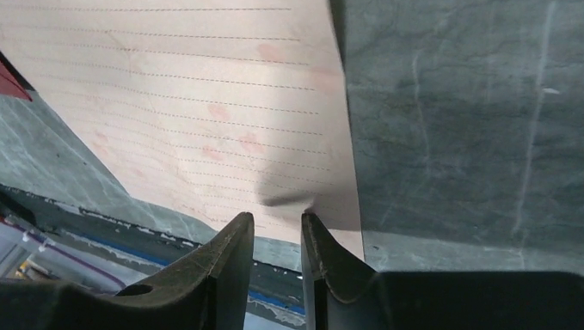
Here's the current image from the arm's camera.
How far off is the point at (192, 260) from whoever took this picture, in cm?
It's about 9.4 centimeters away.
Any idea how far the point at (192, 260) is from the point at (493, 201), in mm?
About 81 millimeters.
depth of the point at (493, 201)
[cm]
Close to 10.0 centimeters.
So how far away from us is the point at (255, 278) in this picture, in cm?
It's about 24.4 centimeters away.
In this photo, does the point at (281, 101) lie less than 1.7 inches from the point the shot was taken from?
No
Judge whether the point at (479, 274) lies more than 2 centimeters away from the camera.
Yes
